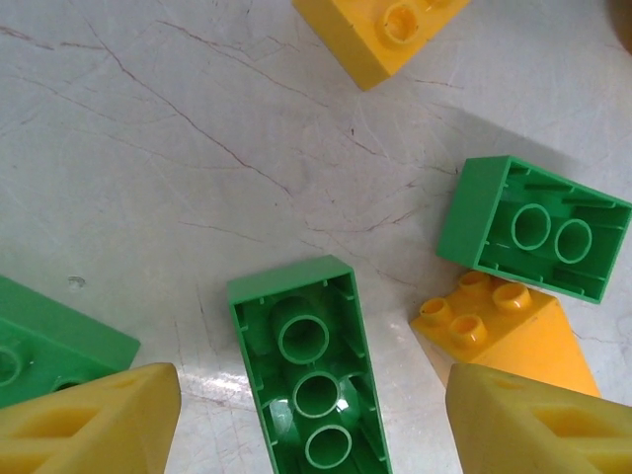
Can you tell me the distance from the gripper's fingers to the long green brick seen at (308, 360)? Approx. 0.7 centimeters.
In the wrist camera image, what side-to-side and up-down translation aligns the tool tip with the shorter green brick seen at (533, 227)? 6.4 centimeters right, 2.6 centimeters up.
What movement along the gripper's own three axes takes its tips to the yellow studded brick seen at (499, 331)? 5.0 centimeters right, 0.5 centimeters up, 1.3 centimeters forward.
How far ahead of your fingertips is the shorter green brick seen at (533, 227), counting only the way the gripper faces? Approx. 3.4 centimeters.
